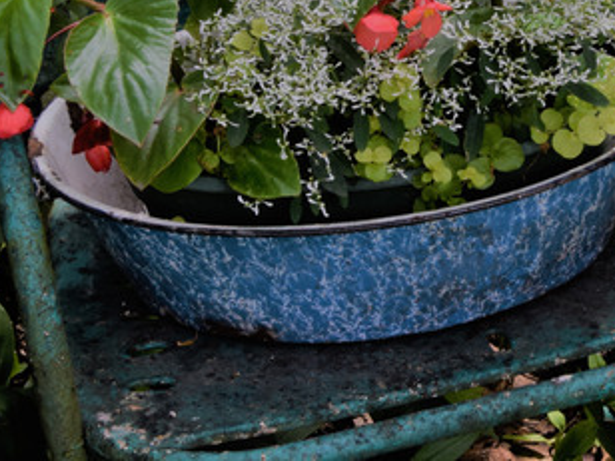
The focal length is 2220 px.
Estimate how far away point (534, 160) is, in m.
1.495
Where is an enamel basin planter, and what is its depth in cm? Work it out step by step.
Position in the image: (362, 254)
Edge pixels: (122, 266), (614, 218)
Size in pixels = √((614 − 122)² + (266 − 218)²) = 494 px
True size ≈ 32.0 cm
Distance = focal length × true size ÷ size in pixels = 2220 × 32.0 ÷ 494 = 143.8 cm
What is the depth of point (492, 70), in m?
1.448
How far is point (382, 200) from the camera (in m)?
1.451
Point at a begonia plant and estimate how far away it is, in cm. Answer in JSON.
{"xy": [324, 2], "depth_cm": 142.7}
